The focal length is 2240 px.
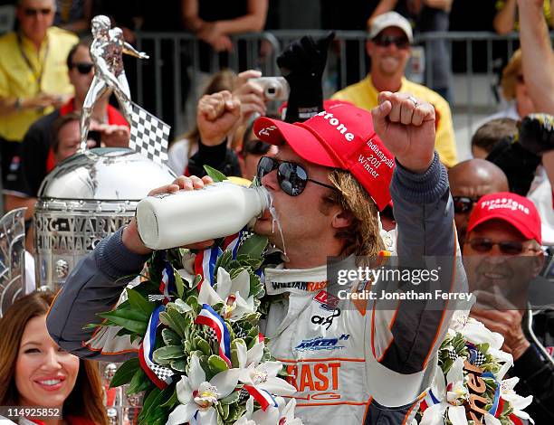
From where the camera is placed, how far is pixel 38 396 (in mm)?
8023

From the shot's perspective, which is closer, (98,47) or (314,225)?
(314,225)

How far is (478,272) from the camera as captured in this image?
28.0ft

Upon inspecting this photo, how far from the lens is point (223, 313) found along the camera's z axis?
595 centimetres

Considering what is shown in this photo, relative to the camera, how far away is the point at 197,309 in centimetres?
595

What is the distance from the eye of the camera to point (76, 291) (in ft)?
20.5

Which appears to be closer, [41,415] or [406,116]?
[406,116]

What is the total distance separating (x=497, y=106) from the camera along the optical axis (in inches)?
748

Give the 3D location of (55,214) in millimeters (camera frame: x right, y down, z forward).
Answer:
(-793, 8, 8039)

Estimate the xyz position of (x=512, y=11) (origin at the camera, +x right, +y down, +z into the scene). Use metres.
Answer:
(1.96, -1.68, 18.66)

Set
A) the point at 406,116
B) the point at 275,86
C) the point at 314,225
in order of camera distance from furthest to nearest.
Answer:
the point at 275,86 > the point at 314,225 > the point at 406,116

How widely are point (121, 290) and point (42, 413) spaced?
1671 mm

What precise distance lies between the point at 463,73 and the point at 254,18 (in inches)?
115

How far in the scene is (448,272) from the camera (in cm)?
566

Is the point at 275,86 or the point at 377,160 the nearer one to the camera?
the point at 377,160

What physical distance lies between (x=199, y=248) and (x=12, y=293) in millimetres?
2984

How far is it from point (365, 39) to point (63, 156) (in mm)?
6870

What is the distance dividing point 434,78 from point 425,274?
12.4 meters

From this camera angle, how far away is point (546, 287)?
28.3 ft

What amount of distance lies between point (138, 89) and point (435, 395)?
11.3 metres

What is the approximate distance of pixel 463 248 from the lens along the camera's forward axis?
30.0 ft

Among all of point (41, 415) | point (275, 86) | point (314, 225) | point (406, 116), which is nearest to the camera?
point (406, 116)

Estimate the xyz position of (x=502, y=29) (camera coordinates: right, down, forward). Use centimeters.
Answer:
(189, -154, 1881)
